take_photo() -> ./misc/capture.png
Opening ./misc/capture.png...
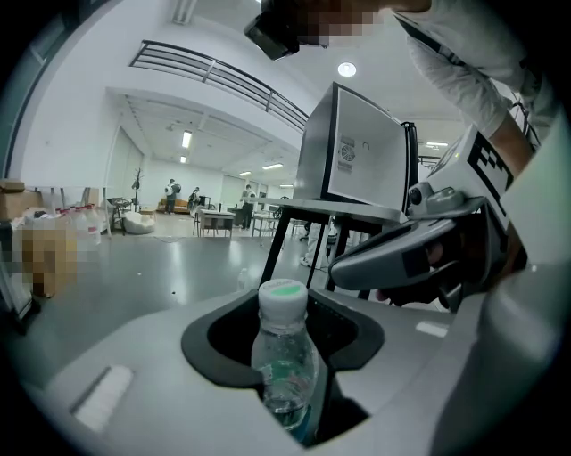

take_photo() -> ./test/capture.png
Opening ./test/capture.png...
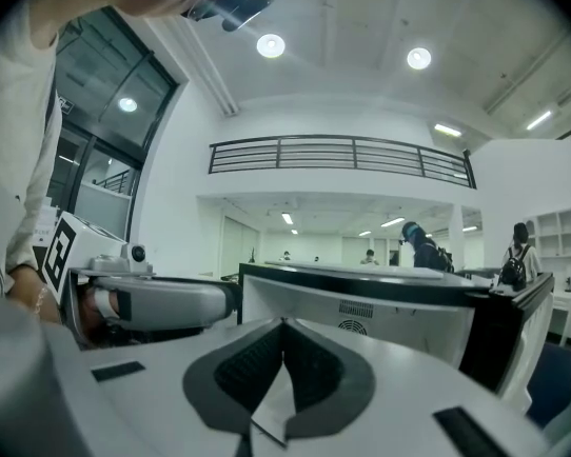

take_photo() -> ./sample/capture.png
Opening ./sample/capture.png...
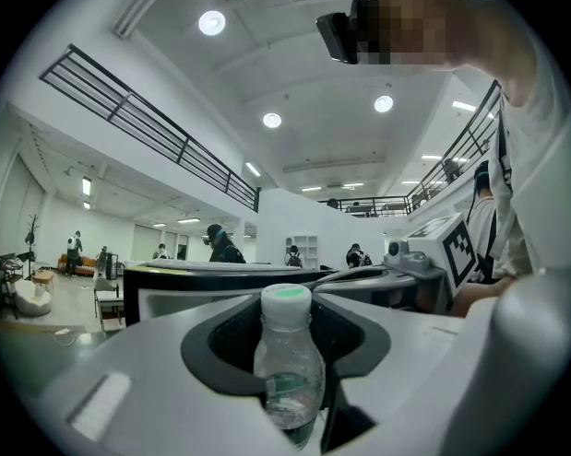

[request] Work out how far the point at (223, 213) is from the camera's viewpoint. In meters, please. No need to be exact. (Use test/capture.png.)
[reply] Somewhere near 4.2 m.
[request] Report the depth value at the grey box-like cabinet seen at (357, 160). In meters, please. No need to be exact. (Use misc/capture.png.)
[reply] Close to 0.6 m.
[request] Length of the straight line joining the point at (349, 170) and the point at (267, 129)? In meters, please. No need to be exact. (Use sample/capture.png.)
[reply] approx 4.3 m
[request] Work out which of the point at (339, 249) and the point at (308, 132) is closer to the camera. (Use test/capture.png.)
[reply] The point at (308, 132) is in front.
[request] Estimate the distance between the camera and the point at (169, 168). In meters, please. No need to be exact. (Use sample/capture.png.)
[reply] The point at (169, 168) sits about 1.9 m away.
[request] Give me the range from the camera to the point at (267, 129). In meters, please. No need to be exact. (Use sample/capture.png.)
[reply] I'd estimate 4.4 m.
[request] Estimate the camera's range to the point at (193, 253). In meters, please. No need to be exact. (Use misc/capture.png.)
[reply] It's roughly 1.6 m from the lens.
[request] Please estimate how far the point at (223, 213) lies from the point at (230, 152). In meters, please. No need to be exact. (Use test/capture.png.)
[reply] I'd say 1.6 m.
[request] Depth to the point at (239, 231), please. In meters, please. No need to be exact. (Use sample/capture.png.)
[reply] Maybe 4.0 m.
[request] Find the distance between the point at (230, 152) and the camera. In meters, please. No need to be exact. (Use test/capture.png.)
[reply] Somewhere near 3.3 m.
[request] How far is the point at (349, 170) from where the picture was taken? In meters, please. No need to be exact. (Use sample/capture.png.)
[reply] Its depth is about 6.3 m.
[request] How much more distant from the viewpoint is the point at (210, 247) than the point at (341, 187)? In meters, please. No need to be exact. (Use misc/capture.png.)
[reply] Just about 1.3 m.
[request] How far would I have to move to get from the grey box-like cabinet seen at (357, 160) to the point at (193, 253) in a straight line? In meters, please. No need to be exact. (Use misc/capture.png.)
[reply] Roughly 2.0 m in a straight line.
